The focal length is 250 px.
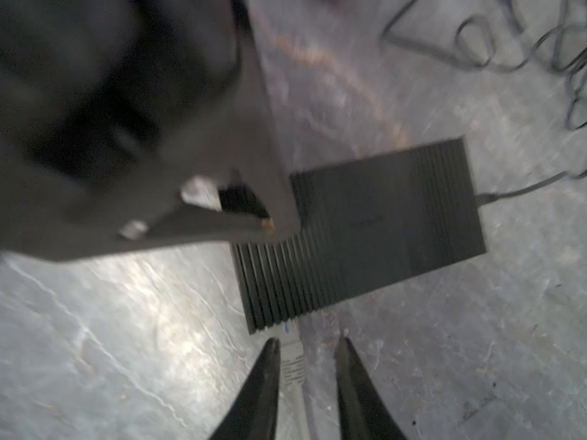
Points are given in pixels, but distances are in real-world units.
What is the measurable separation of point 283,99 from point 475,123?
139 millimetres

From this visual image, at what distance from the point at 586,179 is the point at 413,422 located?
0.22m

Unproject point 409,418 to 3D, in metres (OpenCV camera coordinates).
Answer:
(0.076, 0.120, 0.159)

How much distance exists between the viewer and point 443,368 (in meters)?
0.16

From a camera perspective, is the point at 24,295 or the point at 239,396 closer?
the point at 239,396

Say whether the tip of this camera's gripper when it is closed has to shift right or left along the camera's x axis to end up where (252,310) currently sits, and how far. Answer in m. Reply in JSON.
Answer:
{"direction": "left", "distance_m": 0.023}

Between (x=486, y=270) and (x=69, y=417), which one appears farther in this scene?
(x=486, y=270)

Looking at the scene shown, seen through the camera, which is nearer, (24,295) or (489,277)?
(24,295)

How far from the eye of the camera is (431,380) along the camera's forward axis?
16.2 cm

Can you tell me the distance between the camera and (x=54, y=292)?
0.13 meters

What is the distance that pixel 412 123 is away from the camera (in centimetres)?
16.0

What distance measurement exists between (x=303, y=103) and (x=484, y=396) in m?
0.22

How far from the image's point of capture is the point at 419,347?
6.33 inches

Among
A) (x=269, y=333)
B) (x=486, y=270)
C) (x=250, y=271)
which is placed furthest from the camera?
(x=486, y=270)

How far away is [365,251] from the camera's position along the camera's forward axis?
0.13 meters

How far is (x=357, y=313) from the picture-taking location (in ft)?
0.51

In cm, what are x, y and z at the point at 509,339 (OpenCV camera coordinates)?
(15.7, 8.1, 17.2)

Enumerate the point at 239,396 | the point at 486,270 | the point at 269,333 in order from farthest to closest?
the point at 486,270
the point at 269,333
the point at 239,396

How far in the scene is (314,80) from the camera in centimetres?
15.0

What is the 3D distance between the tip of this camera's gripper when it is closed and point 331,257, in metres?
0.04

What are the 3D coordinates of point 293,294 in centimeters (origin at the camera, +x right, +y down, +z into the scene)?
(0.1, 3.3, 12.0)

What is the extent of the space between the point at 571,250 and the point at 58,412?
34.3 centimetres

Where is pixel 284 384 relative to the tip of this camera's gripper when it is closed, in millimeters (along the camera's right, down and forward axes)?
(-9, 42, 50)

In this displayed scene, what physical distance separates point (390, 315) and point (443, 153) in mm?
98

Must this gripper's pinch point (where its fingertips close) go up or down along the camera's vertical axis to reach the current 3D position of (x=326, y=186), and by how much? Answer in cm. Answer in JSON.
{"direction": "up", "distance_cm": 6.3}

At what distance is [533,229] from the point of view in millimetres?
176

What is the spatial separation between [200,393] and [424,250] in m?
0.14
